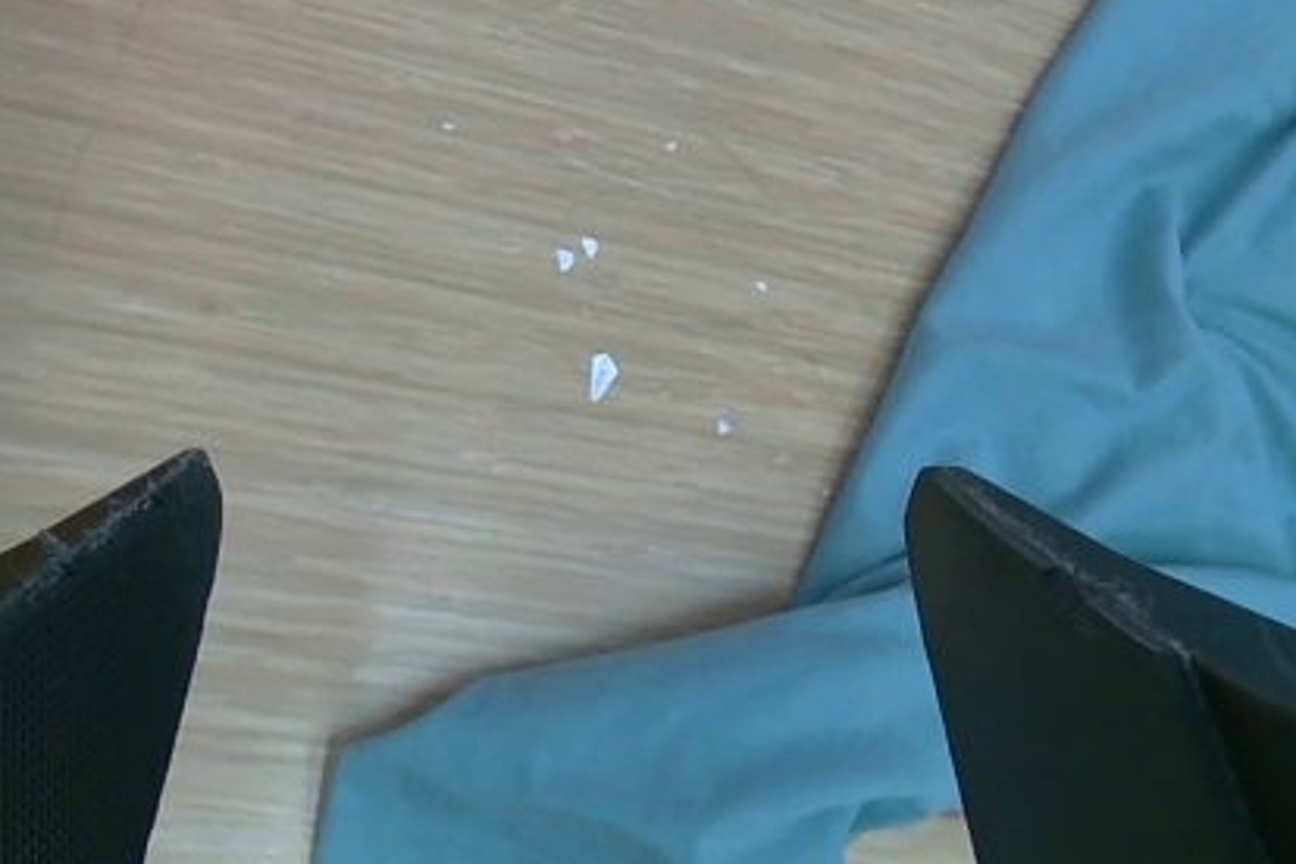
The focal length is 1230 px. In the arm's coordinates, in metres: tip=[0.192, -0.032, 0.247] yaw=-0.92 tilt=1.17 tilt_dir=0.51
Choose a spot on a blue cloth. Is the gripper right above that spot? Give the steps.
Blue cloth: pixel (1241, 314)
Spot straight below the gripper: (326, 597)
Gap right in the image: about 0.347 m
Gap up in the image: about 0.113 m
Image right, in the arm's axes = (cos(yaw), sin(yaw)) = (cos(-0.92), sin(-0.92)) = (0.606, -0.796)
Image up, in the arm's axes = (-sin(yaw), cos(yaw)) = (0.796, 0.606)
Move = gap right * image right + gap up * image up = 0.347 * (0.606, -0.796) + 0.113 * (0.796, 0.606) = (0.300, -0.208) m
New position = tip + move = (0.192, -0.032) + (0.300, -0.208) = (0.492, -0.240) m
Distance to move = sqrt(0.300^2 + (-0.208)^2) = 0.365 m
Lined up (within 0.02 m)? 0.365 >= 0.02, so no
